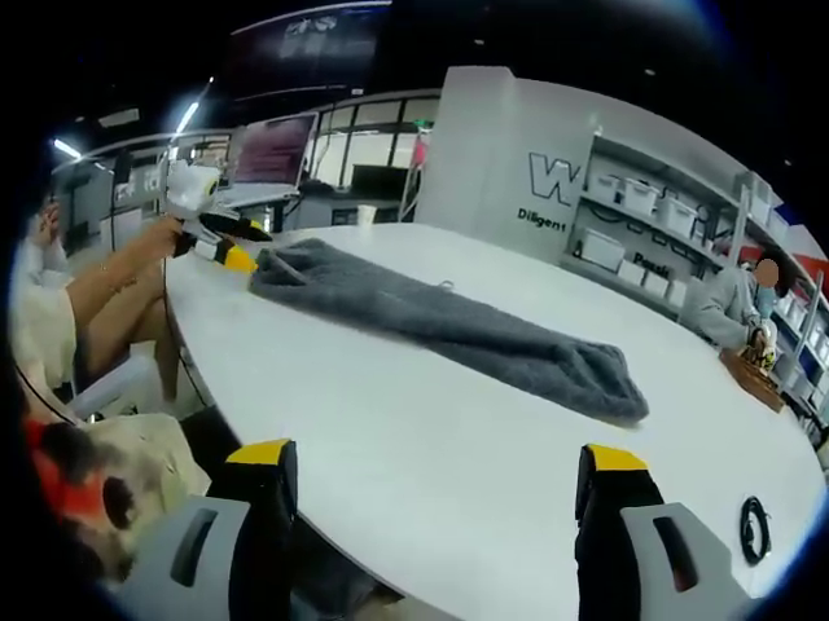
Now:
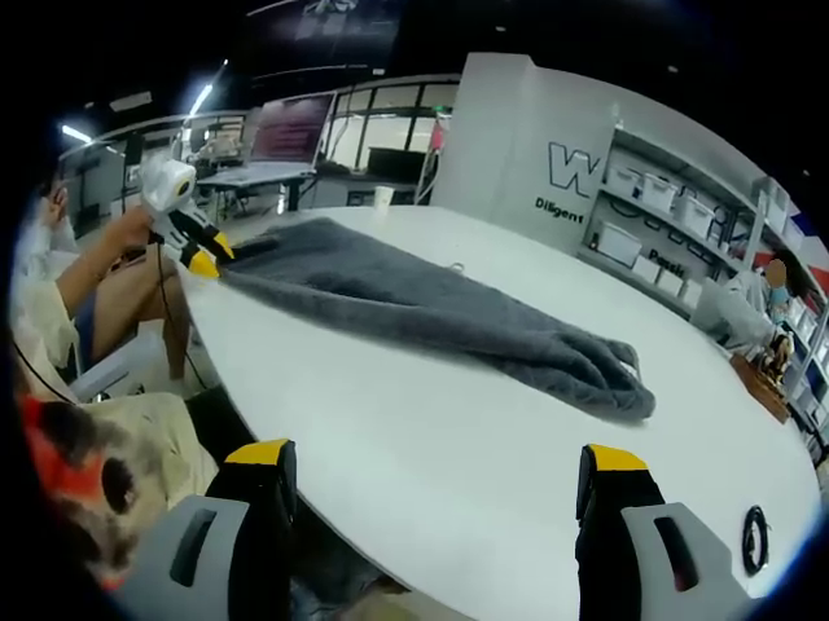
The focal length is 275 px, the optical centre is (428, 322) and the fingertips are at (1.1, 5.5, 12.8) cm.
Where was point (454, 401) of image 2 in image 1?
[451, 410]
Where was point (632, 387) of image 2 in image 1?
[626, 390]
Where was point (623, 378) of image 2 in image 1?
[617, 381]
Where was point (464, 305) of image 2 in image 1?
[461, 316]
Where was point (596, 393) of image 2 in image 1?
[592, 397]
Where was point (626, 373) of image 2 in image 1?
[619, 376]
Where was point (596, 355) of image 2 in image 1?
[590, 360]
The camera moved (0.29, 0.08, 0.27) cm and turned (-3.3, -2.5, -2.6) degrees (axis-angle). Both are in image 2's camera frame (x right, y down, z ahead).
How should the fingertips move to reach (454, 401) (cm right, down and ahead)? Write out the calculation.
In image 1: (451, 410)
Lens distortion: small
With the camera's turn undone = (451, 410) rotated by (3.3, 2.5, 2.6) degrees = (459, 394)
Disparity in y = 394 − 401 = -7 px, too small to triangulate
Depth by eye ≈ 22.5 cm
Right of the camera ≈ 2.2 cm
Down from the camera ≈ 6.7 cm
From the fingertips = (right, down, depth) − fingertips = (2.2, 6.7, 22.5) − (1.1, 5.5, 12.8) = (1.1, 1.2, 9.7) cm
Would closing now pinch that exact spot? no
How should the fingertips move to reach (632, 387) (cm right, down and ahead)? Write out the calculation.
In image 1: (626, 390)
Lens distortion: too large to triangulate
Depth by eye ≈ 24.5 cm
Right of the camera ≈ 23.5 cm
Down from the camera ≈ 7.5 cm
From the fingertips = (right, down, depth) − fingertips = (23.5, 7.5, 24.5) − (1.1, 5.5, 12.8) = (22.4, 2.0, 11.7) cm
Would closing now pinch that exact spot? no
